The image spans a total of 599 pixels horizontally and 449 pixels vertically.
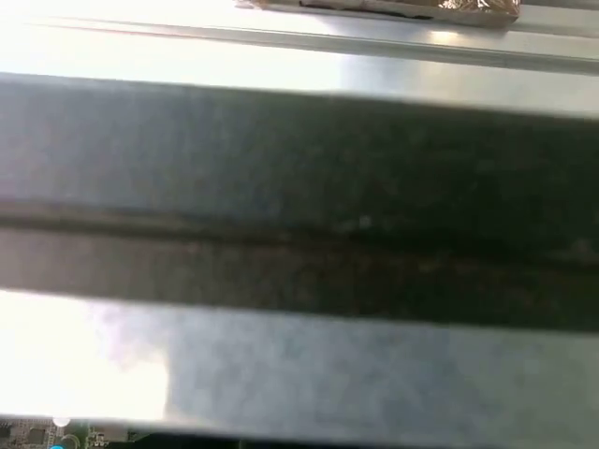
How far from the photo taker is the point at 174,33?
0.203 meters

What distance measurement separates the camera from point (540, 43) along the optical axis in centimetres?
20.4

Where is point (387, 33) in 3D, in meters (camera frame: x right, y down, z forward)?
(0.050, -0.108, 0.204)

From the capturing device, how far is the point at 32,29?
0.661 ft

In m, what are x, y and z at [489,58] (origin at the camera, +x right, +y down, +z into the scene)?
(0.106, -0.095, 0.204)

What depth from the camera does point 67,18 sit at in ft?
0.662

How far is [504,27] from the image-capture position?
0.671ft

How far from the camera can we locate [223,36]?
20.3cm

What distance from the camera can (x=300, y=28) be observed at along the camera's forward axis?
0.204 m

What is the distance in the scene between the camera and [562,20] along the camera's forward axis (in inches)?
8.11

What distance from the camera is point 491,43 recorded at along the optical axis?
204mm

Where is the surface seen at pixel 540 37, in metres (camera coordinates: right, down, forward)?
(0.136, -0.106, 0.205)

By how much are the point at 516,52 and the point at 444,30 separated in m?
0.042
